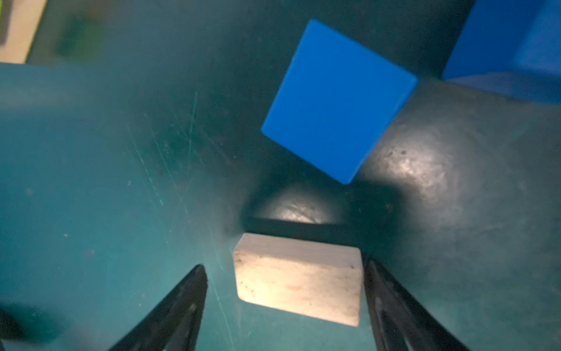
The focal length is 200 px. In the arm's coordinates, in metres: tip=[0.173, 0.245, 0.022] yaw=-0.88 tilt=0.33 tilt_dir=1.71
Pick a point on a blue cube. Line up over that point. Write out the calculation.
Blue cube: pixel (337, 100)
Going straight down, the gripper lands at: (280, 273)
Offset right in the picture ≈ 0.021 m
Offset up in the picture ≈ 0.074 m
Picture right, in the arm's axes = (cos(yaw), sin(yaw)) = (cos(-0.88), sin(-0.88)) = (0.637, -0.771)
Picture up, in the arm's axes = (-sin(yaw), cos(yaw)) = (0.771, 0.637)
Move = offset right × picture right + offset up × picture up = 0.021 × (0.637, -0.771) + 0.074 × (0.771, 0.637) = (0.070, 0.031) m
New position = tip + move = (0.173, 0.245) + (0.070, 0.031) = (0.243, 0.276) m
Distance to move = √(0.070² + 0.031²) = 0.077 m
Already lined up (within 0.02 m)? 0.077 ≥ 0.02, so no
